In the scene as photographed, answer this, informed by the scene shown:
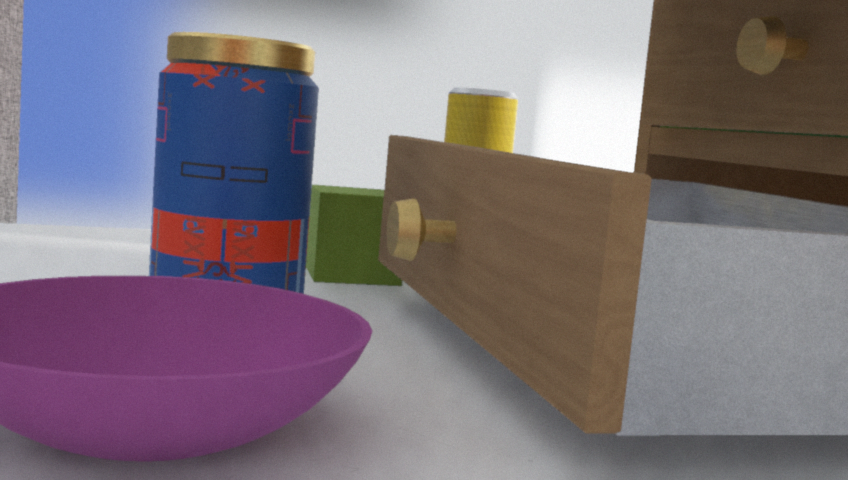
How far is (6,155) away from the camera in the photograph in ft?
16.807

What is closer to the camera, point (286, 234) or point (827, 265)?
point (827, 265)

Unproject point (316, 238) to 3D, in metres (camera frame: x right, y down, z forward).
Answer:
(-0.067, -0.001, 0.572)

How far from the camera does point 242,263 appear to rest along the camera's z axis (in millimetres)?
443

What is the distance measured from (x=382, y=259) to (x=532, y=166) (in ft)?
0.788

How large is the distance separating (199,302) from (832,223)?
0.319 meters

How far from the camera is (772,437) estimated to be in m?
0.344

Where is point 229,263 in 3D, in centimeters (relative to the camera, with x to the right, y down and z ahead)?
(-9.4, 1.1, 44.1)

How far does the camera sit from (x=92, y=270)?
1.801 feet

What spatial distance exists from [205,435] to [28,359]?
10.0cm

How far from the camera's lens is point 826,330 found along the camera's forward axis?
28.9cm

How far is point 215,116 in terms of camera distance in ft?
1.414

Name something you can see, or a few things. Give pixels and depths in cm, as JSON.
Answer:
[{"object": "bowl", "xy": [165, 345], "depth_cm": 34.6}, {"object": "block", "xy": [346, 236], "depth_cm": 57.5}]

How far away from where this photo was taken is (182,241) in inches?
17.39

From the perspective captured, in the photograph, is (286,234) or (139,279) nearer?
(139,279)

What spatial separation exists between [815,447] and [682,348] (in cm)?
9.9

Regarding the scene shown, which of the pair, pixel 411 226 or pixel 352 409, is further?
pixel 411 226

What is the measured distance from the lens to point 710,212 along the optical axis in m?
0.576
